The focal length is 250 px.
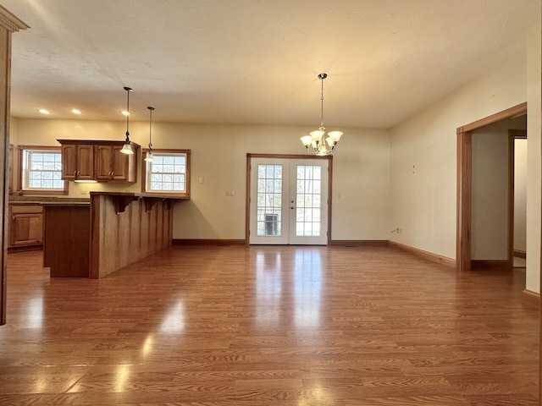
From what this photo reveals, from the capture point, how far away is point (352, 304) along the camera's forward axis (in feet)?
7.68

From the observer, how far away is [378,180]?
5.92m

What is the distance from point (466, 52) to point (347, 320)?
10.4 feet

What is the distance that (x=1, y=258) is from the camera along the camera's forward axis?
64.1 inches

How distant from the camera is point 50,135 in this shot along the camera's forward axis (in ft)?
18.3

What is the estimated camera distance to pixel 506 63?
297 cm

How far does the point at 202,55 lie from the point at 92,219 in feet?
7.65

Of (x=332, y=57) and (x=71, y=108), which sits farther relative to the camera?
(x=71, y=108)

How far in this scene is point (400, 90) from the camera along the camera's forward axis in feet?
12.6

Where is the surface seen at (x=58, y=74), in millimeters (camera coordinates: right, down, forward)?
(-3002, -1808, 3578)

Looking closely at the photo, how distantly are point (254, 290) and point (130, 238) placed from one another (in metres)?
2.24

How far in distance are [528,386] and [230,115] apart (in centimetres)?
517

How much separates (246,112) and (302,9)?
2.85 meters

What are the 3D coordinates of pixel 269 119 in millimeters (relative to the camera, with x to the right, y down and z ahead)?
(-27, -1770, 5387)

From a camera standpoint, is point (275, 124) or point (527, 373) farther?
point (275, 124)

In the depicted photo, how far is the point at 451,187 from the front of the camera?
3898 mm

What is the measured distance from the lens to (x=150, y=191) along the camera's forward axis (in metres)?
5.70

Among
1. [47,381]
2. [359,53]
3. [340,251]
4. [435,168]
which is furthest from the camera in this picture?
[340,251]

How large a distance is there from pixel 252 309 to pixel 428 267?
2.98 meters

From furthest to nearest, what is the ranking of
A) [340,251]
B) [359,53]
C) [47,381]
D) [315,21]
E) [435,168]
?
[340,251] > [435,168] > [359,53] > [315,21] > [47,381]

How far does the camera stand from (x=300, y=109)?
474 cm

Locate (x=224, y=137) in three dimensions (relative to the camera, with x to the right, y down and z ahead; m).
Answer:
(-1.05, -1.49, 5.75)
